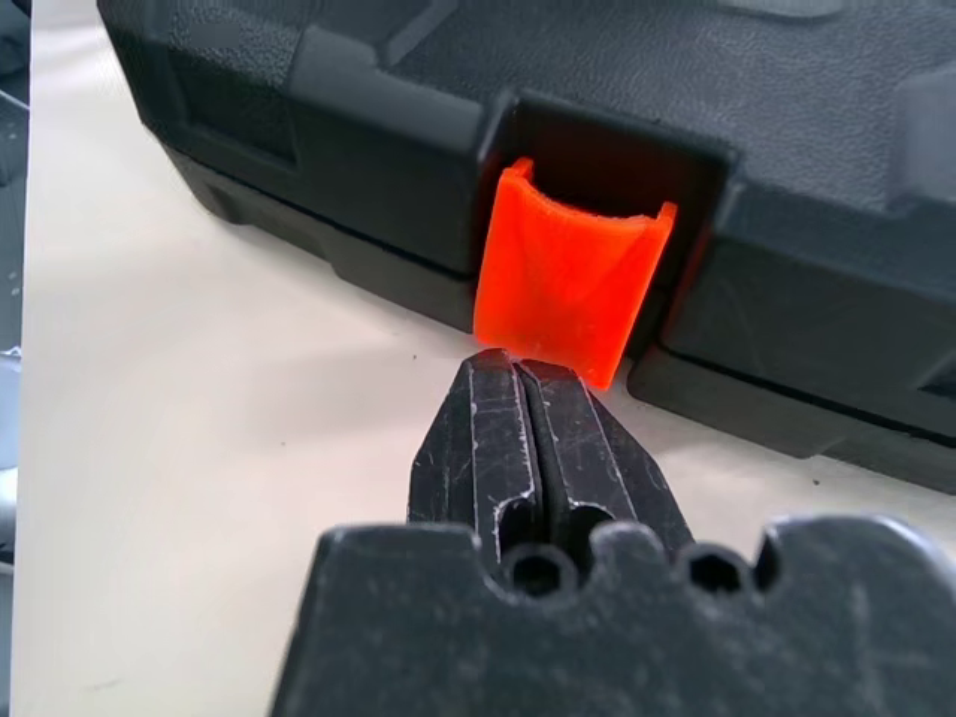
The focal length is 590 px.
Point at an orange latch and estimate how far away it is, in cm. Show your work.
Position in the image: (575, 295)
Opposite edges: (485, 239), (644, 299)
Apparent span = sqrt((644 - 485)^2 + (299 - 239)^2) = 170 px
True span ≈ 2.7 cm
Distance from the camera = focal length * true span / apparent span = 590 * 2.7 / 170 = 9.4 cm
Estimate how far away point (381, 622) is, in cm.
4.7
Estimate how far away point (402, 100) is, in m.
0.09
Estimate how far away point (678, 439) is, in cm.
12.5
